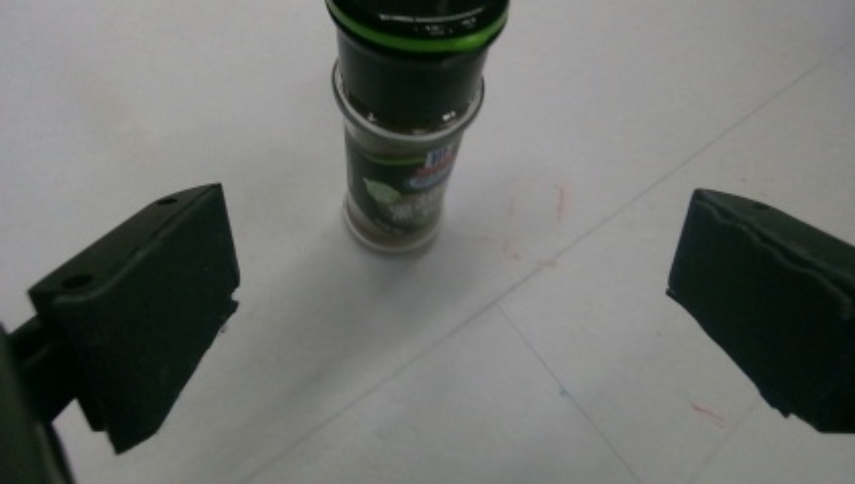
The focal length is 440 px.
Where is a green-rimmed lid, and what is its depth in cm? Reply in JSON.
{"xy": [414, 25], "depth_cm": 8.9}
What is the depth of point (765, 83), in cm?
25.8
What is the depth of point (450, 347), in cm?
16.7
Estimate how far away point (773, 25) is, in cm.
28.4
